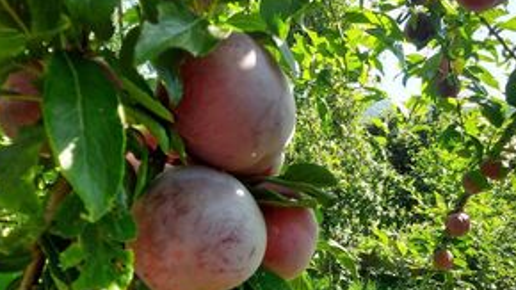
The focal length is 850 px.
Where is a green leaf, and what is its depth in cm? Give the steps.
Location: (84, 130)
Edge pixels: (68, 56), (104, 214)
Span in the image = sqrt((104 - 68)^2 + (214 - 56)^2) = 162 px
Physical span ≈ 5.5 cm
Distance = focal length * physical span / span in the image = 850 * 5.5 / 162 = 28.9 cm
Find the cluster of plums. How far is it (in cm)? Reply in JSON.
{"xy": [212, 198], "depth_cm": 35.1}
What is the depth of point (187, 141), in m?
0.367
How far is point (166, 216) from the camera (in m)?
0.349
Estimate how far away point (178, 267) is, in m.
0.348
